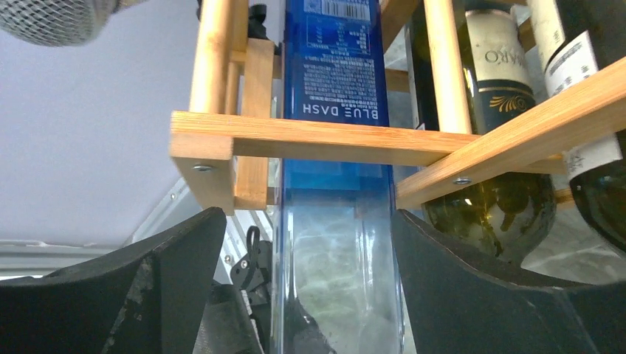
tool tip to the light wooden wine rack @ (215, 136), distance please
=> 0.059 m.
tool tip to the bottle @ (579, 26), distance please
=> 0.126 m.
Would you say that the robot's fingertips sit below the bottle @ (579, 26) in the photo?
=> Yes.
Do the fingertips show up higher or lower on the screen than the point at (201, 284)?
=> Higher.
